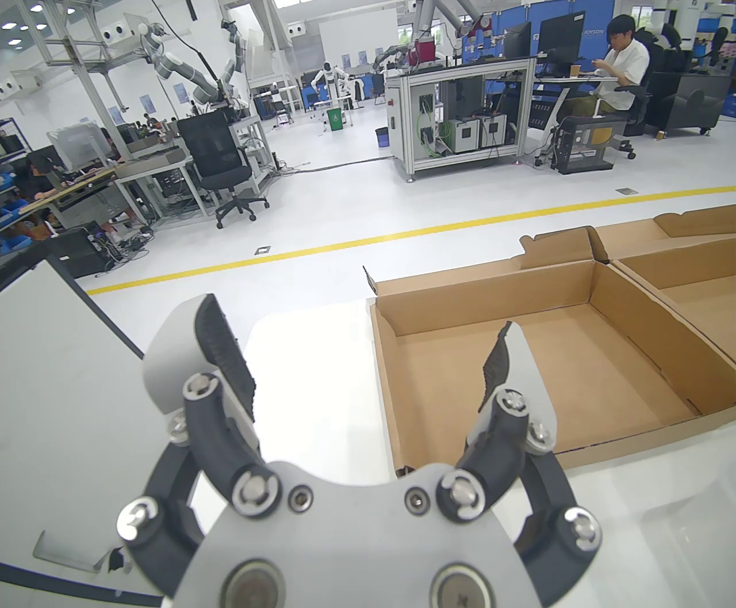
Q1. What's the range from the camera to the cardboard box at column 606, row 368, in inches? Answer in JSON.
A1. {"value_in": 12.1}

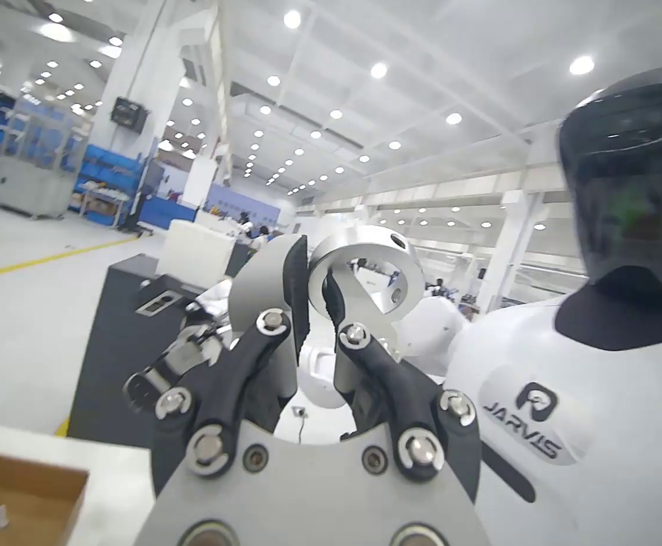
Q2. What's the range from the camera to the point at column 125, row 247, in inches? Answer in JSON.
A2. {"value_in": 179.5}

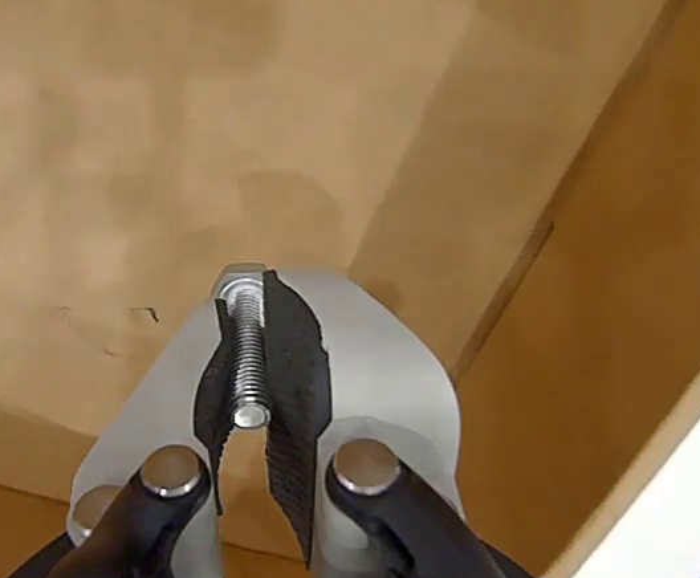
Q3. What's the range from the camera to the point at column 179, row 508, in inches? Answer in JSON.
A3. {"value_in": 3.1}

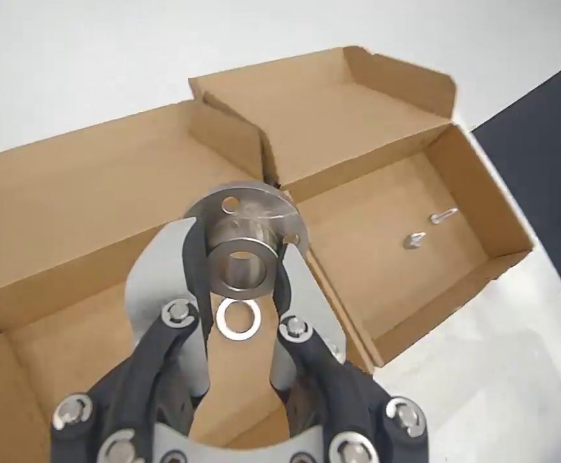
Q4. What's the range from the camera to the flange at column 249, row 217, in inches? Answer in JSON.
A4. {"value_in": 5.2}

